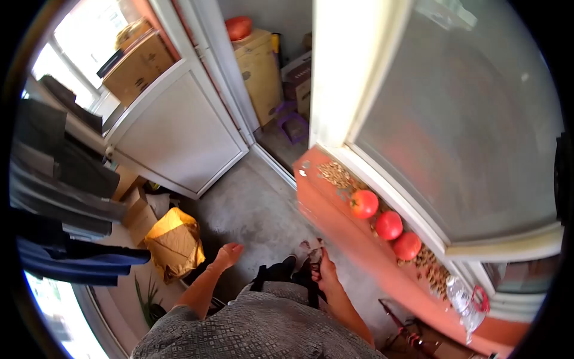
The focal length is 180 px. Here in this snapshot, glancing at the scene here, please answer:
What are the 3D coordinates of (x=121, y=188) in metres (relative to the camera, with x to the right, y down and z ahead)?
(-1.123, 0.055, 0.833)

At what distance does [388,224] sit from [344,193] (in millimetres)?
147

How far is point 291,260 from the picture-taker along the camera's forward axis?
1345 millimetres

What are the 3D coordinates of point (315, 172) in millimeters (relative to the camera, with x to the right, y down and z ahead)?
(69, -22, 502)

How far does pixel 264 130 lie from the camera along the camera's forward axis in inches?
67.35

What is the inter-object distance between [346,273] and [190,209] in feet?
5.013

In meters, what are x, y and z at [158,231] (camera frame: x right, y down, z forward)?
(-0.824, 0.318, 0.906)

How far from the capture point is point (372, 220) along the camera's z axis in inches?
17.83

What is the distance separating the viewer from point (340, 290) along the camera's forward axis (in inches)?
17.81

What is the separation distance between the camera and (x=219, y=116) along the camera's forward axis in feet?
3.508

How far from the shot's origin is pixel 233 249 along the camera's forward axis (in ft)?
2.013

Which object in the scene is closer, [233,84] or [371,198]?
[371,198]

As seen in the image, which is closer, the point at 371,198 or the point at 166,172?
the point at 371,198

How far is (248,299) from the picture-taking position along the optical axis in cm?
39.8

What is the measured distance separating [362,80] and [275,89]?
1.189 m

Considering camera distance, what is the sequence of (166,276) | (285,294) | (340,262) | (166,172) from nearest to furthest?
(285,294), (166,276), (166,172), (340,262)

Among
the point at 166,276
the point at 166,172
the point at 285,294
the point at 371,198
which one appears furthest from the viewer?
the point at 166,172

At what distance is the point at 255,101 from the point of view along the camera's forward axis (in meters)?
1.352

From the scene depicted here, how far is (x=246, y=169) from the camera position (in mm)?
1634

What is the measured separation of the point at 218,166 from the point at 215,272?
112.2 centimetres

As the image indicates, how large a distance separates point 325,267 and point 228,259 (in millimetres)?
315

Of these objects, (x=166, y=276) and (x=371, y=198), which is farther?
(x=166, y=276)

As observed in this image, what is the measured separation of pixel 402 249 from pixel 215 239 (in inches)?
57.99
